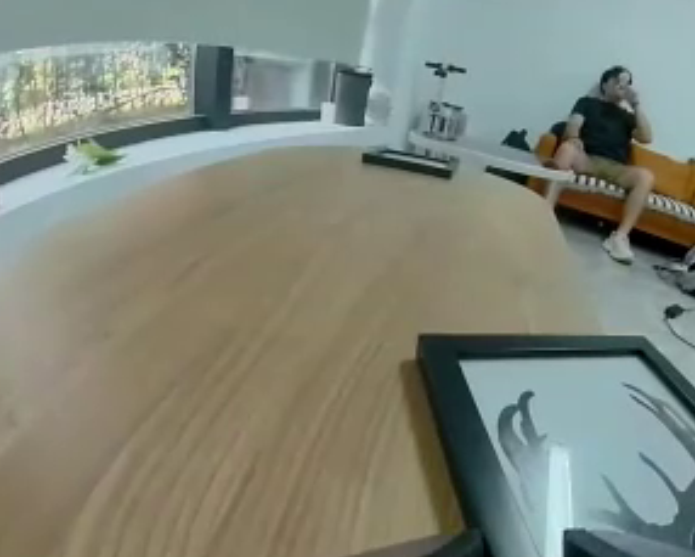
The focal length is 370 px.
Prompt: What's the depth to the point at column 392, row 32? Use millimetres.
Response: 1982 mm

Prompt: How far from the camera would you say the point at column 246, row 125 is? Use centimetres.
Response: 165.9 cm

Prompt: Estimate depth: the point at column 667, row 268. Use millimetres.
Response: 1758 mm

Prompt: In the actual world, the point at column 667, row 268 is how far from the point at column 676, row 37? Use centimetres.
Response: 187.1 cm

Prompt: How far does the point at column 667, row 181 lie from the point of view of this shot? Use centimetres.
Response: 202.8 cm

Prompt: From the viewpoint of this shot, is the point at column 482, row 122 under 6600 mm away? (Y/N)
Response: Y

